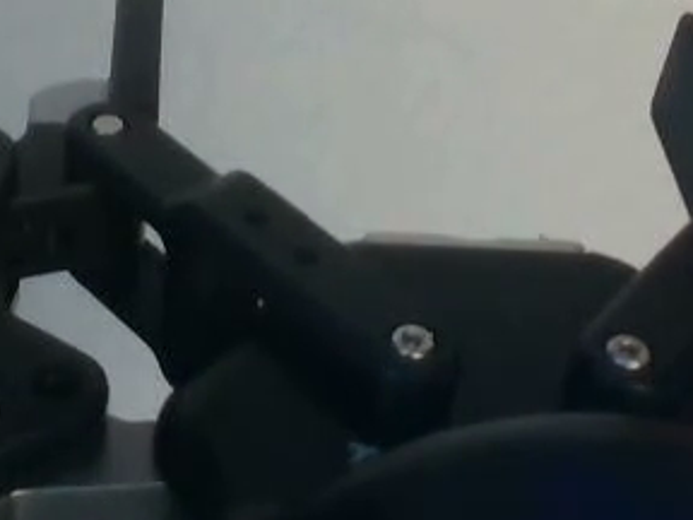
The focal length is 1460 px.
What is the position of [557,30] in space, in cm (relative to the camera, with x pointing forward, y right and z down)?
(50.0, 7.1, -7.8)

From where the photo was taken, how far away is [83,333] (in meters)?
0.56

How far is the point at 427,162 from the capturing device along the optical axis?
52.8 centimetres

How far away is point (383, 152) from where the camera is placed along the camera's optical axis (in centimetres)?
52.4

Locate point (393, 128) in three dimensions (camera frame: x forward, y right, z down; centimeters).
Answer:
(51.9, 1.7, -4.6)

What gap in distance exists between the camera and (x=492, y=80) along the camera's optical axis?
51.0cm

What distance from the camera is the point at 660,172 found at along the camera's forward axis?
537mm

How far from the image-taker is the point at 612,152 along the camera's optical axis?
531 mm

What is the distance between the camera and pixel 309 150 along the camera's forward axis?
1.713 feet

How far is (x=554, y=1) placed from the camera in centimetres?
49.4

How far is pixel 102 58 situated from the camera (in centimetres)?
49.5

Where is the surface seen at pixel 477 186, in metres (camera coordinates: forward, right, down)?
(0.535, 0.047, -0.027)
